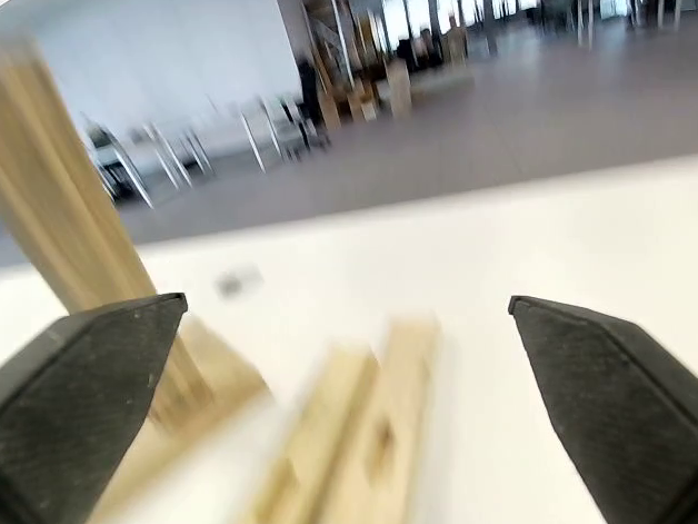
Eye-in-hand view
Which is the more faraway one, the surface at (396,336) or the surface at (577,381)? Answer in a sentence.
It would be the surface at (396,336).
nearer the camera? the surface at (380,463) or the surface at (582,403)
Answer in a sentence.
The closer one is the surface at (582,403).
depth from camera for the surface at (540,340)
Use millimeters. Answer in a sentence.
I'd estimate 81mm.
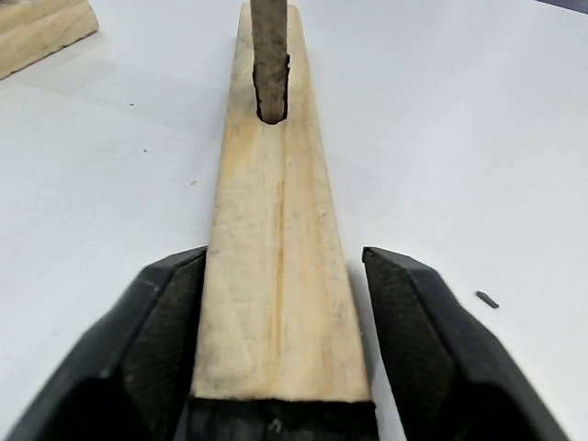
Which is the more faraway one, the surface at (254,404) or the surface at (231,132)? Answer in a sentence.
It would be the surface at (231,132).
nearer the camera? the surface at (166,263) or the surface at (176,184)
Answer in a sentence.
The closer one is the surface at (166,263).
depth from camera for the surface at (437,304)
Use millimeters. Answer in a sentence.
I'd estimate 61mm.
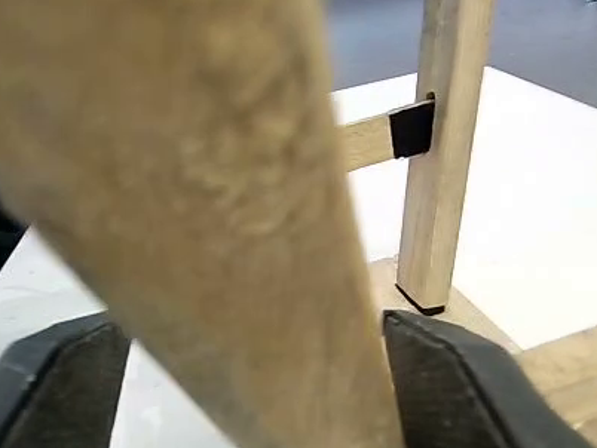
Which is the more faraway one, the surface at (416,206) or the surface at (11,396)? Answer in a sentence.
It would be the surface at (416,206).
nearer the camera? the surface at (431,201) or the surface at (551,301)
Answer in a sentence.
The closer one is the surface at (431,201).
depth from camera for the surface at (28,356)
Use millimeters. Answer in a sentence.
I'd estimate 64mm.
